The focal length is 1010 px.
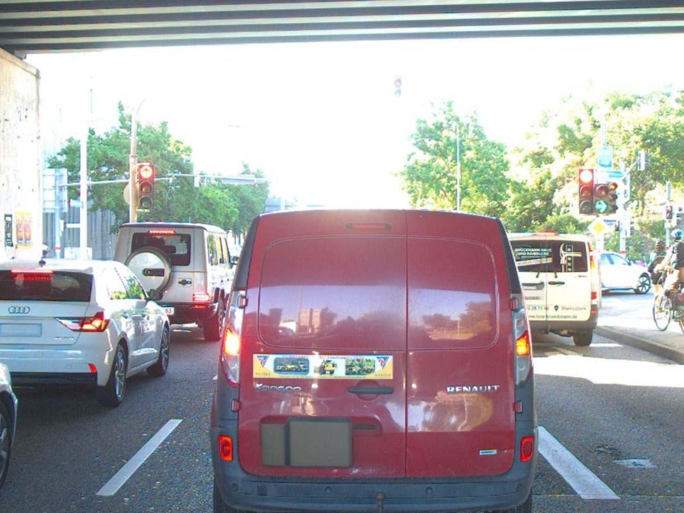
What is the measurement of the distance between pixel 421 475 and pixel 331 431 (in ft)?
1.63

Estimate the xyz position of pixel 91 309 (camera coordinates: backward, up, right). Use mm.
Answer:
(-9897, -488, -2425)

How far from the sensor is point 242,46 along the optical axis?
19.4 metres

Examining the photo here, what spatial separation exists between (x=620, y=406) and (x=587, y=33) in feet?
31.9

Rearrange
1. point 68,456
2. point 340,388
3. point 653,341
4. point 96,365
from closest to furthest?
1. point 340,388
2. point 68,456
3. point 96,365
4. point 653,341

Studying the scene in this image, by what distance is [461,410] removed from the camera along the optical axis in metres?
5.06

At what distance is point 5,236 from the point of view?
1822 centimetres

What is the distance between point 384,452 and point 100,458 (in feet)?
11.2

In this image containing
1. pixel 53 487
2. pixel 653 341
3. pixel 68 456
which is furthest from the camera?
pixel 653 341

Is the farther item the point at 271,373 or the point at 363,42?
the point at 363,42

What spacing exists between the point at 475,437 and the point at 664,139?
6627 centimetres

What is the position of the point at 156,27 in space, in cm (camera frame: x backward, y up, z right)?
(-1778, 380, -323)

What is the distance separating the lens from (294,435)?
5.07 metres

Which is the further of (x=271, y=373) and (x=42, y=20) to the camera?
(x=42, y=20)

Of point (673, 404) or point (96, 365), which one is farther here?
point (673, 404)

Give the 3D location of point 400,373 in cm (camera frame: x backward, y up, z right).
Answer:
(-501, -55, 29)

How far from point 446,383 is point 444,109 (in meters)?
71.1

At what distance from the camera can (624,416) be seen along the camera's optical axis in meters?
9.82

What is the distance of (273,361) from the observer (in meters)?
5.10

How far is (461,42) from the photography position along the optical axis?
18.9m

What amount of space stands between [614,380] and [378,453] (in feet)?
27.3

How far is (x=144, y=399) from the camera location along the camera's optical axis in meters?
10.8

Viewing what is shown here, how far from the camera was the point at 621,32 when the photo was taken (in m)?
18.3
